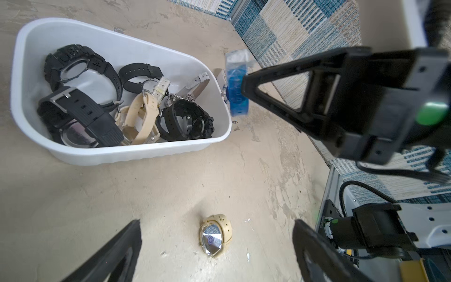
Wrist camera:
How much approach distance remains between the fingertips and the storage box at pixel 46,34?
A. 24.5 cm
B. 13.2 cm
B
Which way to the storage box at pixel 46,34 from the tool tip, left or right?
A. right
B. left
B
